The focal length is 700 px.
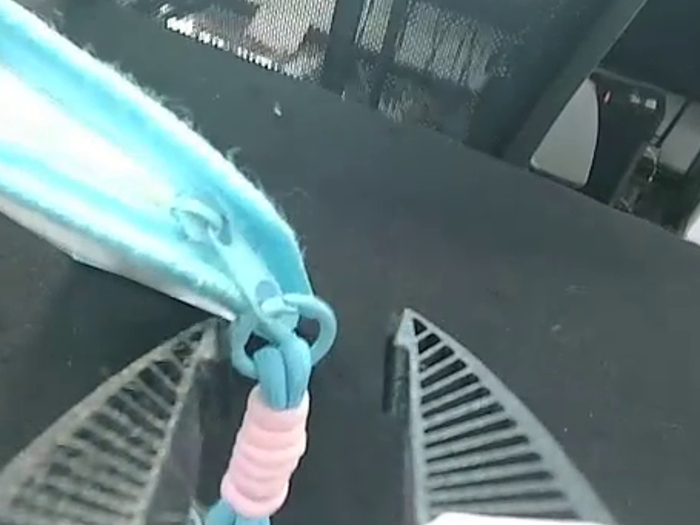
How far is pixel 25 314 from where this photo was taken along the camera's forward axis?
28.1cm

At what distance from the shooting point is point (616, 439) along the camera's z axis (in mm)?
303

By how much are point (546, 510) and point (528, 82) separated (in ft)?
1.424

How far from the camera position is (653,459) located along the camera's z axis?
300 millimetres

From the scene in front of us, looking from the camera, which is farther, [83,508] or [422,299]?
[422,299]

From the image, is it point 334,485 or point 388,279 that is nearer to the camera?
point 334,485

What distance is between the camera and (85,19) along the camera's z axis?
47.7cm

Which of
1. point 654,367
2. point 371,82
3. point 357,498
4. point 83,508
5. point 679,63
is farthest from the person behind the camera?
point 679,63

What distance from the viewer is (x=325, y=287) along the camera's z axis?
0.330m

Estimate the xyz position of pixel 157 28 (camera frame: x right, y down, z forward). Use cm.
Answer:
(-13.9, -17.0, 48.8)

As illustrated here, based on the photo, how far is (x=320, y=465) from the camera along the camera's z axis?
0.263 metres

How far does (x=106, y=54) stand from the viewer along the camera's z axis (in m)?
0.446

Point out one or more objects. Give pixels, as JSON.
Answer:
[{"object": "pink bead", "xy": [263, 447]}, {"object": "blue zipper pull cord", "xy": [282, 331]}]

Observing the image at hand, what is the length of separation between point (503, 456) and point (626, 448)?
0.757ft

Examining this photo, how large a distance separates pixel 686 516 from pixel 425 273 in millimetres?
144

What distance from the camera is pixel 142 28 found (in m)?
0.483

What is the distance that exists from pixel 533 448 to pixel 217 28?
0.513 m

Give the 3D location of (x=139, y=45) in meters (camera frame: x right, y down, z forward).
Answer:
(-0.146, -0.150, 0.465)
